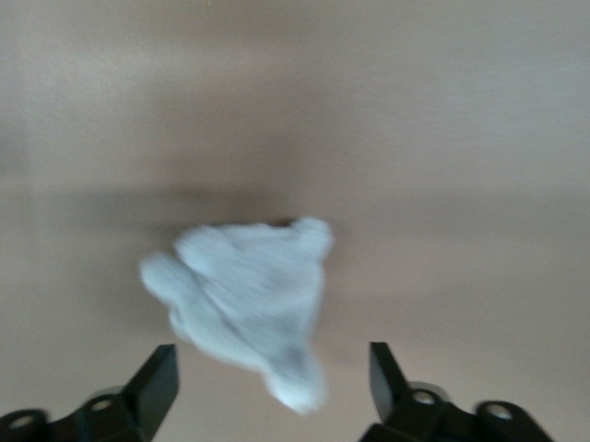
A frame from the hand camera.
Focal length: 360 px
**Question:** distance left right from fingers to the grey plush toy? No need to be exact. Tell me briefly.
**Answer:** Something like 1 inch to the left.

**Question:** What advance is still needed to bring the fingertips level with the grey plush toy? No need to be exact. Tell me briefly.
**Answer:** 3 inches ahead.

